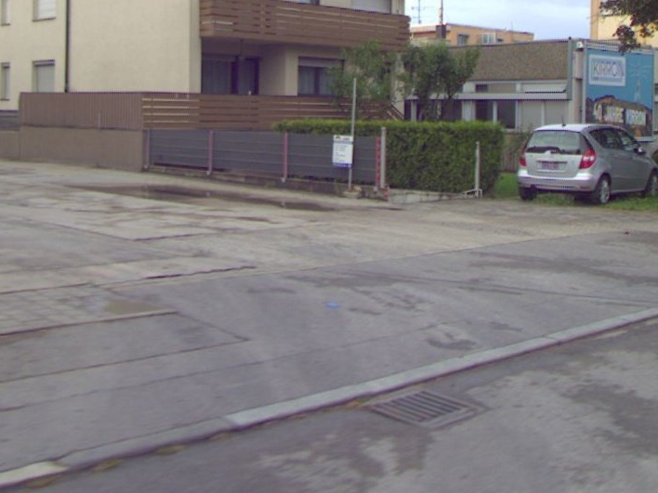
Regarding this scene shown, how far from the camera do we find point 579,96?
33.3 m

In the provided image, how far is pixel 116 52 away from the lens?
26636mm

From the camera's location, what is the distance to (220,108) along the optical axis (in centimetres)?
2415

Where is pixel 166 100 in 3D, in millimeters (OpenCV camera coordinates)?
(-4154, -3553, 23054)

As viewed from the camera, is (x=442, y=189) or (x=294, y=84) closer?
(x=442, y=189)

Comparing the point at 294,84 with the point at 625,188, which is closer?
the point at 625,188

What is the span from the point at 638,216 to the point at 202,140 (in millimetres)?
9944

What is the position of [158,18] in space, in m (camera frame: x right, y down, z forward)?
(-4.78, -6.13, 25.03)

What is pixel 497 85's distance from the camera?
4065 centimetres

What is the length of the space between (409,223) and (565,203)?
18.5ft

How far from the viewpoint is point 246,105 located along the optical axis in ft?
81.0

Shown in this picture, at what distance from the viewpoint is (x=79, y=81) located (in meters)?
28.2

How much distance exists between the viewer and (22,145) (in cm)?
2730

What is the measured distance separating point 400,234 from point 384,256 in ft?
6.41

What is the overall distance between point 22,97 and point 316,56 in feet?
29.7

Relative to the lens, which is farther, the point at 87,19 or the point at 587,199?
the point at 87,19

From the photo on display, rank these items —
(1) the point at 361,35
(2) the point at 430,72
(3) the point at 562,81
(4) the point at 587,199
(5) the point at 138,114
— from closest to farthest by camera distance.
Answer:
(4) the point at 587,199 < (5) the point at 138,114 < (2) the point at 430,72 < (1) the point at 361,35 < (3) the point at 562,81

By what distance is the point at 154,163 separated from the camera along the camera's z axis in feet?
75.7

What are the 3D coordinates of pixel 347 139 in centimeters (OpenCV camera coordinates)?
(34, -201, 1800)

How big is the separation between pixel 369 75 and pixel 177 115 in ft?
17.9

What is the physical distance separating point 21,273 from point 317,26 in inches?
774

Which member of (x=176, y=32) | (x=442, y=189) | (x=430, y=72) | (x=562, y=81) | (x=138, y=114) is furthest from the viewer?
(x=562, y=81)

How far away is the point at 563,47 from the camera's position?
32453 mm
